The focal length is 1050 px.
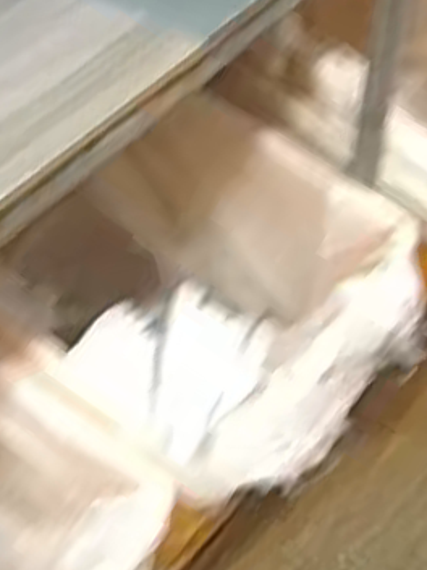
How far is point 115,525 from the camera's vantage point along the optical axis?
992 mm

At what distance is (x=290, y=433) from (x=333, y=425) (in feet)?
0.324

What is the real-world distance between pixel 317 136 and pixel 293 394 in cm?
40.4

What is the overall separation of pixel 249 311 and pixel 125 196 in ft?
0.874

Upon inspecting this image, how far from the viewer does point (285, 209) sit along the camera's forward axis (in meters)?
1.404

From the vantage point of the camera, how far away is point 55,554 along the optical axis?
102.3cm

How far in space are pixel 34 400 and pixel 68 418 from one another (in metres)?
0.041

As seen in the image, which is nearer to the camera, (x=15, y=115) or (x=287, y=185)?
(x=15, y=115)

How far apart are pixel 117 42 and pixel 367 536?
1.014 m

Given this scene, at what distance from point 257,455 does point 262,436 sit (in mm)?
20

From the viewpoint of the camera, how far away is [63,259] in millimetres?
1727

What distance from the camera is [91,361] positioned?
4.702ft

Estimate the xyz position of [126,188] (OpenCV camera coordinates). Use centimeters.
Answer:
(-13.3, -14.8, 160.2)

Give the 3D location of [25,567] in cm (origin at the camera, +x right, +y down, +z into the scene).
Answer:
(-18.4, 27.3, 104.2)

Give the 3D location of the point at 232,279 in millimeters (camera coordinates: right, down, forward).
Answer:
(26, -10, 1534)

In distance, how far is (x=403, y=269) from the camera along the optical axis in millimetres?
1264

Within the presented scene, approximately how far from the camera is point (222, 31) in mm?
838

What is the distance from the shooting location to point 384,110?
1.255 metres

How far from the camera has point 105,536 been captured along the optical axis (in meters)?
0.988
